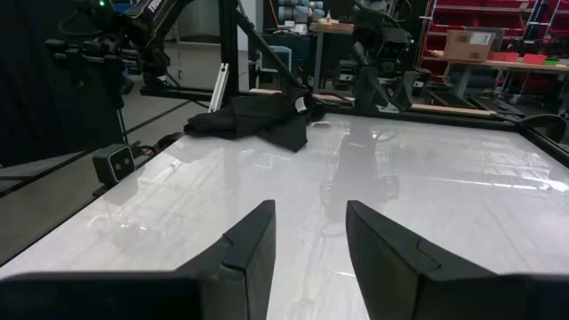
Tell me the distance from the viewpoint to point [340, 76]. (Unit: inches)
21.3
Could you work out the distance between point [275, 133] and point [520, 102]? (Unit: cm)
409.9
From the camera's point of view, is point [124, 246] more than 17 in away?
No.
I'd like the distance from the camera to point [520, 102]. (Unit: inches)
136.6
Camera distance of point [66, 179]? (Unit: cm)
175.0
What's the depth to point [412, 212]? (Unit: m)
0.405
